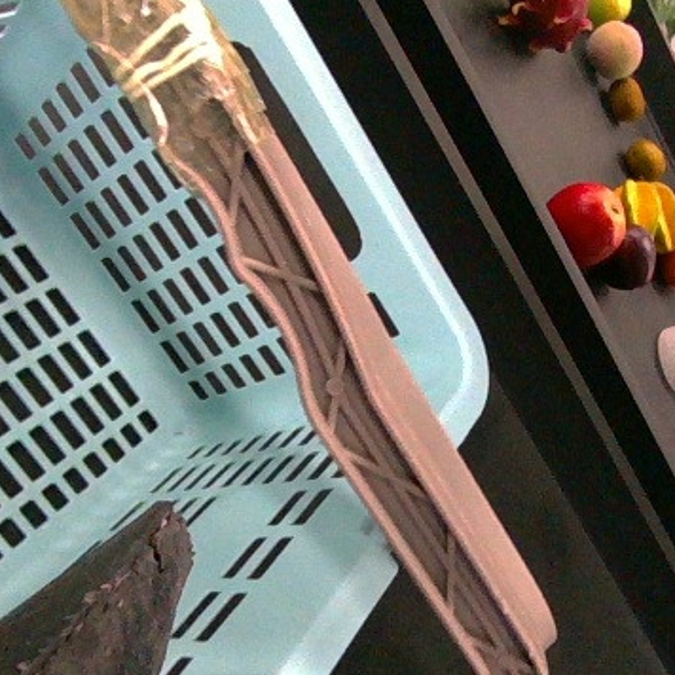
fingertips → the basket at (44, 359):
36.4 cm
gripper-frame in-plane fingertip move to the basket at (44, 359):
left by 20.6 cm, then down by 12.0 cm
